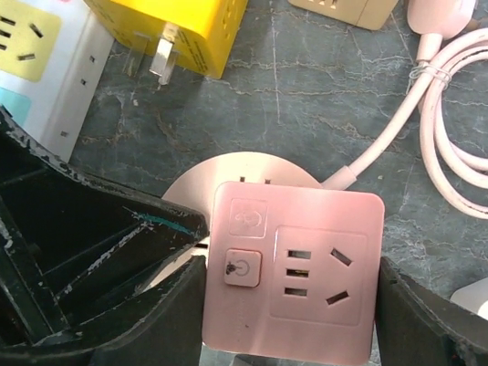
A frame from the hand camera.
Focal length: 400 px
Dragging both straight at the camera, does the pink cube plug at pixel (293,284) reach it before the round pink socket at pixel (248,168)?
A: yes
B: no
A: yes
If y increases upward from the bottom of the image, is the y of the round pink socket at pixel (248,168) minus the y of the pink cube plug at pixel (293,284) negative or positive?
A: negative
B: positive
B: positive
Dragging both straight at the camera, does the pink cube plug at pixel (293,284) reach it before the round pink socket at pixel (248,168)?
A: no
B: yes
B: yes
